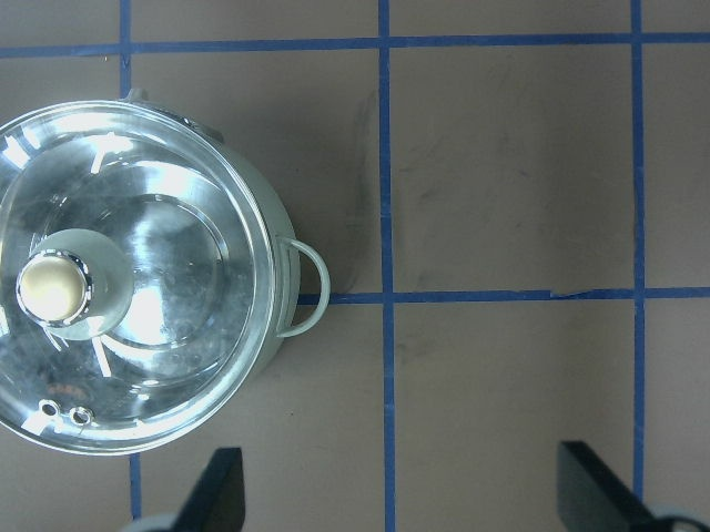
Question: Distance of the surface at (x=617, y=220) from the lens?
Answer: Looks like 18.9 in.

Question: Order the surface at (x=595, y=181) and the surface at (x=226, y=488) by distance to the camera: which is closest?
Answer: The surface at (x=226, y=488) is closer to the camera.

Question: is the surface at (x=409, y=376) closer than 44 in to the camera
Answer: yes

Question: How far into the scene is the surface at (x=506, y=54), counting from the camera?
Answer: Around 18.7 in.

Question: How far would I have to move to get from the surface at (x=409, y=376) to the surface at (x=226, y=488) in a straight line?
Answer: 14.6 in

Question: How far is the surface at (x=330, y=344) from where the picture was taken?
Answer: 19.1 in, roughly.

Question: How far does the surface at (x=487, y=83) lie from the point of view of this shot?
Answer: 18.8 in.

